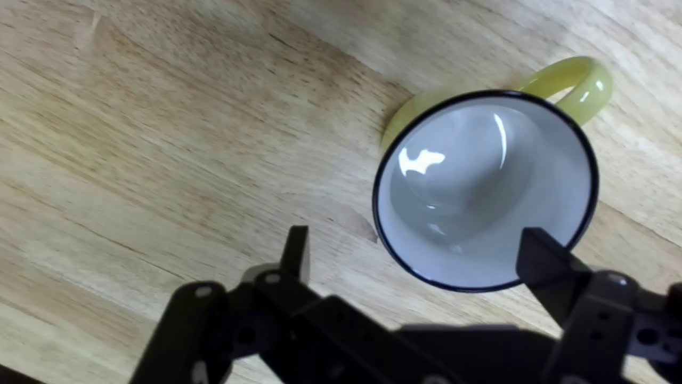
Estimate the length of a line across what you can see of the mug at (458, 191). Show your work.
Real size ~ 9.4 cm
Edge pixels: (373, 212), (595, 159)
Apparent size = sqrt((595 - 373)**2 + (212 - 159)**2) = 228 px
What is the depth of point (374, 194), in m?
0.174
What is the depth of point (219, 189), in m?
0.273
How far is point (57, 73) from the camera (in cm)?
25.1
